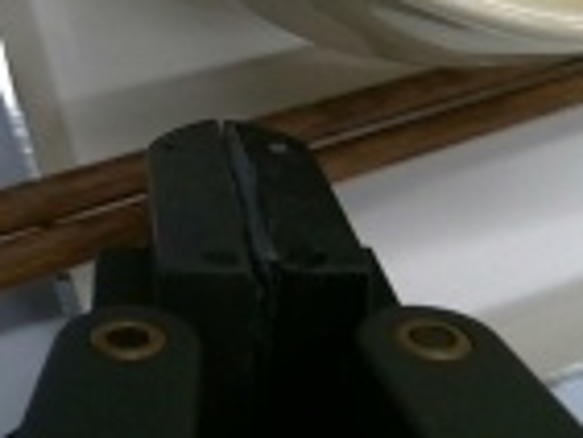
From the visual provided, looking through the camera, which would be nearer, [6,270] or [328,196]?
[328,196]

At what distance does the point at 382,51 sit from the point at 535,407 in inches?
2.19

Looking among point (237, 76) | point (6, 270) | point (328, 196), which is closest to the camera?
point (328, 196)

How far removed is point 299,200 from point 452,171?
0.224ft

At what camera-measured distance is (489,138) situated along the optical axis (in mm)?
160

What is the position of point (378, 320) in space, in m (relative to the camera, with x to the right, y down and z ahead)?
(0.007, 0.009, 0.082)

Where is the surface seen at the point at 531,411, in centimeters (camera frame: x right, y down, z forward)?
(1.7, 1.4, 7.1)

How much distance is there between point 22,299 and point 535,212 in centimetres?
8.7

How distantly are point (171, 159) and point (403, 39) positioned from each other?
2.9 centimetres

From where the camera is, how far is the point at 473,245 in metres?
0.16

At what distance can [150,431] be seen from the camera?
0.06 m

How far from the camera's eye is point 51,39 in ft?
0.46

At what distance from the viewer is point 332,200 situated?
0.10 m

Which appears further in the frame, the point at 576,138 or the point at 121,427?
the point at 576,138

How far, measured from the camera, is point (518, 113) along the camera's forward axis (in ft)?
0.50

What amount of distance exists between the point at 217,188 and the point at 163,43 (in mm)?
58

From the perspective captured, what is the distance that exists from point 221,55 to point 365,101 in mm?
25

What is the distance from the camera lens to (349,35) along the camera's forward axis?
10.9 centimetres

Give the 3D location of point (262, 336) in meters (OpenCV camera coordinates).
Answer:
(-0.003, 0.011, 0.083)

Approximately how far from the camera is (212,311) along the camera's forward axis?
3.18 inches

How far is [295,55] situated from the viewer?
15.2 cm

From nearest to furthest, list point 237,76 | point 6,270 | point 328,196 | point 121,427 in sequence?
1. point 121,427
2. point 328,196
3. point 6,270
4. point 237,76
